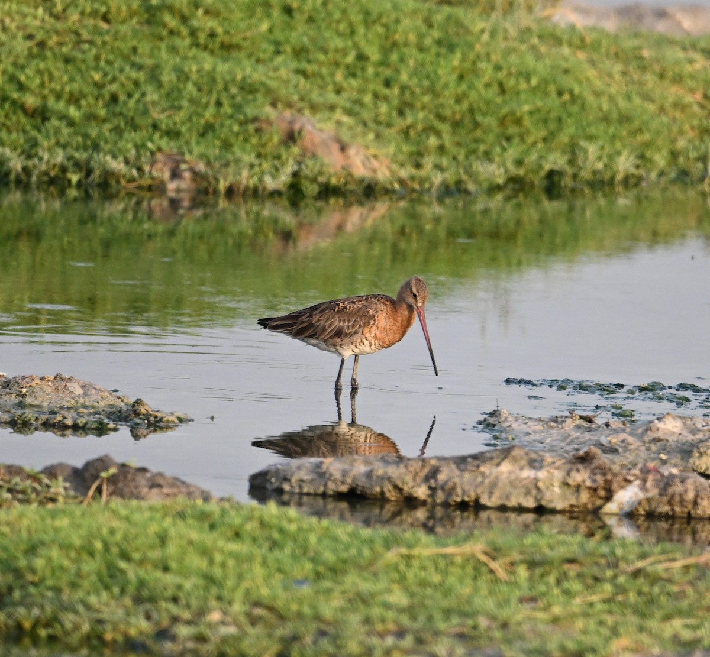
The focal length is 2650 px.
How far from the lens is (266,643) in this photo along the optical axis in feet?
35.4

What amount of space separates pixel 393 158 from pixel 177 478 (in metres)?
37.9

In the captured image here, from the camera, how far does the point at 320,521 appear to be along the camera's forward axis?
44.7 ft

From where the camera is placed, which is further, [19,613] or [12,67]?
[12,67]

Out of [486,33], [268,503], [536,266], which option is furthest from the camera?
[486,33]

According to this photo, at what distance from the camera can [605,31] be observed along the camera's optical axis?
77562mm

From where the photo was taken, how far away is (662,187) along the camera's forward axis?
57.4m

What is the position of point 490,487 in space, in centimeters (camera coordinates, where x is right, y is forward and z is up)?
(81, 1593, -96)

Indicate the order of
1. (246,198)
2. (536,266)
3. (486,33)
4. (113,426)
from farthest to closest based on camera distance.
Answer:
(486,33) > (246,198) > (536,266) > (113,426)

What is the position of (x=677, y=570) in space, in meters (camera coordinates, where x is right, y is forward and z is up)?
(1.55, 12.74, -1.16)

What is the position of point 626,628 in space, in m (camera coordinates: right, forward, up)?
(1.15, 11.23, -1.27)

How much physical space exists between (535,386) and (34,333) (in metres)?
5.34

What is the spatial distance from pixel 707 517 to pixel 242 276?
17.2m

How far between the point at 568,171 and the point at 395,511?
41010 millimetres

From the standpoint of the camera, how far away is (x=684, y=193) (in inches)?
2191

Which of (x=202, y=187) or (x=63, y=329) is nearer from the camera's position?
(x=63, y=329)

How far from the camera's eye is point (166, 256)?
35062mm

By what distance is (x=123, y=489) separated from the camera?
14969mm

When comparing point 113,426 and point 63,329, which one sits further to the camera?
point 63,329

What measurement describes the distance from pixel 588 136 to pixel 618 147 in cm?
82

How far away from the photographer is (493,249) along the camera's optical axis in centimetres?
3866

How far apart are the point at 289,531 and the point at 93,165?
3597 cm

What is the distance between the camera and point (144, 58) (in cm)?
5406
